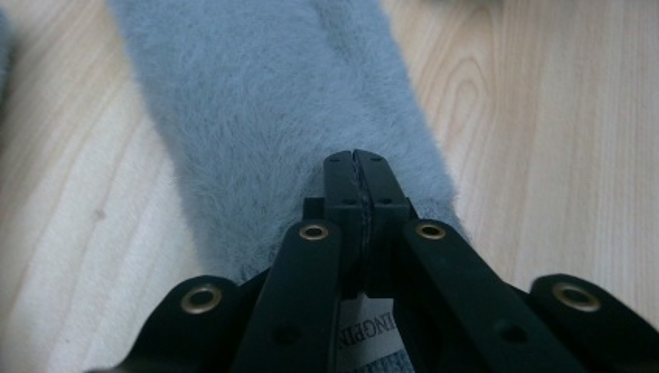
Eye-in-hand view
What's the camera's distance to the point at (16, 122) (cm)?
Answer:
12.8
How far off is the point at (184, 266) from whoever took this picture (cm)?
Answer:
11.3
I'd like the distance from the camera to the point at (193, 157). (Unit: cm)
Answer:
11.3
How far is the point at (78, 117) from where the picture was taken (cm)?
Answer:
13.2
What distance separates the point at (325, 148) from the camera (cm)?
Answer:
11.9
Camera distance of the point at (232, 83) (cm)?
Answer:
12.6
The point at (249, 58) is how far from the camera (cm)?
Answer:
13.1
